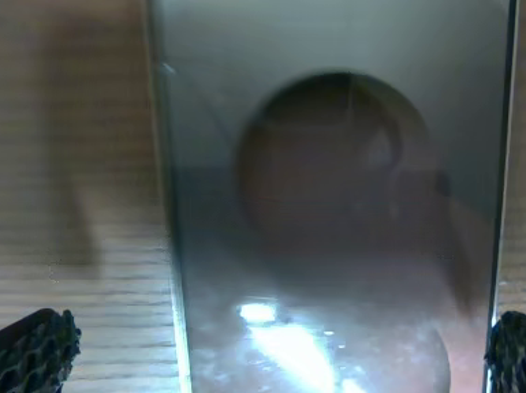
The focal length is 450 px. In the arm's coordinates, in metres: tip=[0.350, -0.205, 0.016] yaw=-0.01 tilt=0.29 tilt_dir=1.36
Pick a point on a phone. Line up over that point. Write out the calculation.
Phone: at (336, 208)
Going straight down, the gripper lands at: (275, 297)
Gap right in the picture ≈ 0.016 m
Gap up in the picture ≈ 0.024 m
Picture right, in the arm's axes = (cos(yaw), sin(yaw)) = (cos(-0.01), sin(-0.01)) = (1.000, -0.010)
Picture up, in the arm's axes = (-sin(yaw), cos(yaw)) = (0.010, 1.000)
Move = gap right × picture right + gap up × picture up = 0.016 × (1.000, -0.010) + 0.024 × (0.010, 1.000) = (0.016, 0.024) m
Target = tip + move = (0.350, -0.205) + (0.016, 0.024) = (0.366, -0.181) m
Distance to move = √(0.016² + 0.024²) = 0.029 m
Lined up already (within 0.02 m)? 0.029 ≥ 0.02, so no
